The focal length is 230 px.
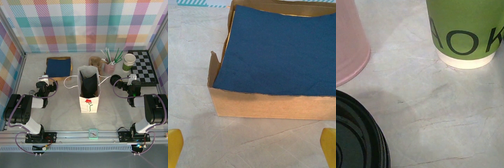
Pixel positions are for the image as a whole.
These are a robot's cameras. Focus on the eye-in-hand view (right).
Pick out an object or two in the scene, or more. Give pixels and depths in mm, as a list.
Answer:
- lidless green-and-cream cup (476,5): 163 mm

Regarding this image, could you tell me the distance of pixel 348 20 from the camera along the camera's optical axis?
19.6 centimetres

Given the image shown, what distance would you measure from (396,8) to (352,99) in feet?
0.64

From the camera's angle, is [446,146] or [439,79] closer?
[446,146]

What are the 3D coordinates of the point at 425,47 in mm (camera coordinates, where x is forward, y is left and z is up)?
(247, -6, 38)

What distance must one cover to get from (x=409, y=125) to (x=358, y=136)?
4.9 centimetres

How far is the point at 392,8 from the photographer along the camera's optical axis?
0.30m

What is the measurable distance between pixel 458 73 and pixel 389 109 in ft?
0.24

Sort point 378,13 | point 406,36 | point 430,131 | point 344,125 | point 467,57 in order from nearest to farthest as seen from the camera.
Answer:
point 344,125 < point 430,131 < point 467,57 < point 406,36 < point 378,13

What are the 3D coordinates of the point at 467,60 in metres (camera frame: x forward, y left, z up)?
(0.211, -0.043, 0.021)

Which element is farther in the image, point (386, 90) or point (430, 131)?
point (386, 90)

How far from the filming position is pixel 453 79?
8.43 inches

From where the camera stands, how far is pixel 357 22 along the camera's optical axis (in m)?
0.21

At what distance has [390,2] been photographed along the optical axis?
0.31m

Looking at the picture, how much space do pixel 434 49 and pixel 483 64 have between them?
5.3cm

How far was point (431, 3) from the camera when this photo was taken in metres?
0.18

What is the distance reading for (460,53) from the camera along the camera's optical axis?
0.20 meters

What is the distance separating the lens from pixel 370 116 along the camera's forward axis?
133 millimetres
